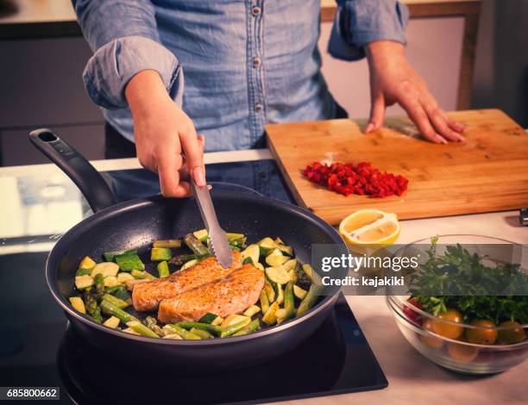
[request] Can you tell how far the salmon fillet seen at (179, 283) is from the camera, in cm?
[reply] About 94.1 centimeters.
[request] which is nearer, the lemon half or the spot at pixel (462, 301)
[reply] The spot at pixel (462, 301), it seems.
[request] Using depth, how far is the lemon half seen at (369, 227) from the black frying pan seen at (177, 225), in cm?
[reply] Around 21.1 centimeters, point to point.
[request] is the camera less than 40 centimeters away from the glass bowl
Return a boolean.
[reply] false
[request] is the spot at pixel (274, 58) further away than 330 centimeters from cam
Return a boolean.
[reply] false
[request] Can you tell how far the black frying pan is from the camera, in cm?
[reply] Looks like 105.2 centimeters.
